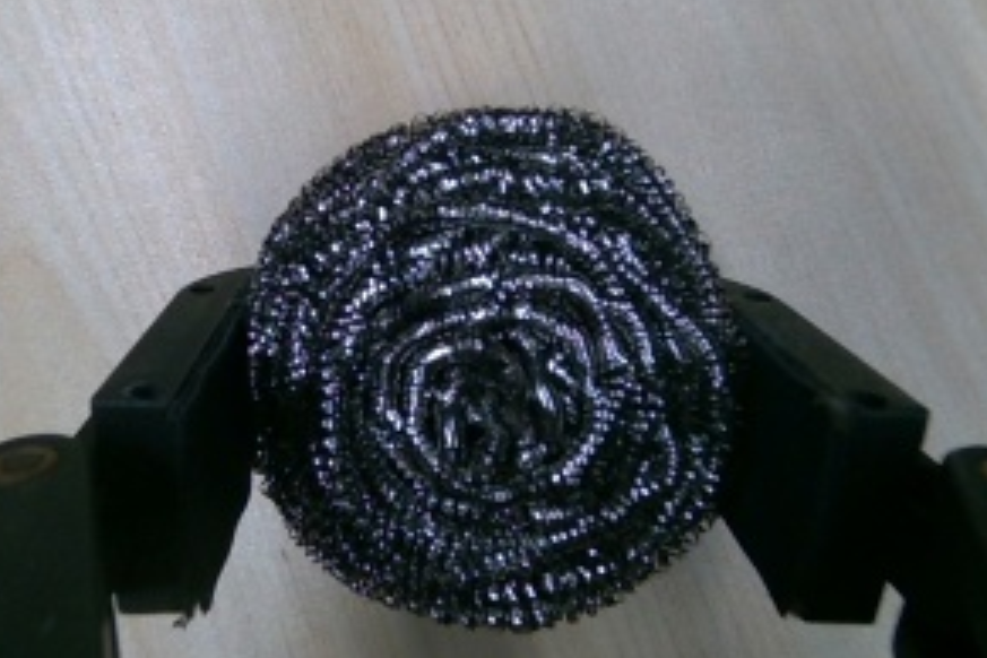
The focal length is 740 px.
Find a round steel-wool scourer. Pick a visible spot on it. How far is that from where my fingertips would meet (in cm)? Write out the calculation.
Where the fingertips would meet: pixel (454, 307), depth ≈ 11.2 cm
Round steel-wool scourer: pixel (493, 337), depth ≈ 6.1 cm
Forward = object depth - fingertip depth = 6.1 - 11.2 = -5.1 cm
Right of the fingertips ≈ -0.1 cm
Down from the fingertips ≈ 0.0 cm
Distance = √(forward² + right² + down²) = √((-5.1)² + (-0.1)² + 0.0²) = 5.1 cm
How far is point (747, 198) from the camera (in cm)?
11.0
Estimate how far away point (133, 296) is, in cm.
11.8
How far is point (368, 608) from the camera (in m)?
0.115
